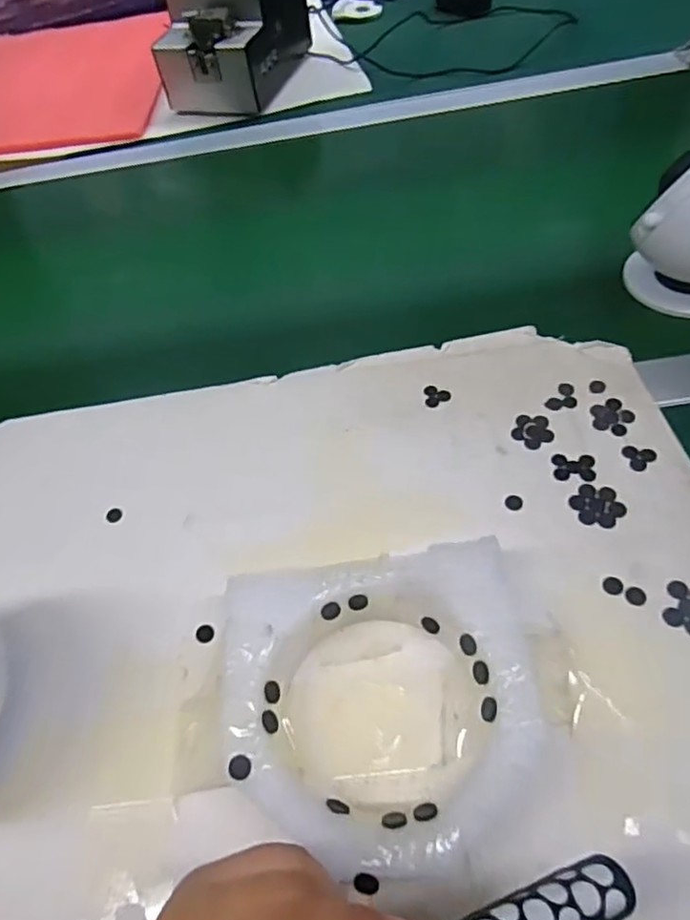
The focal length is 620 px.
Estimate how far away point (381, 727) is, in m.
0.279
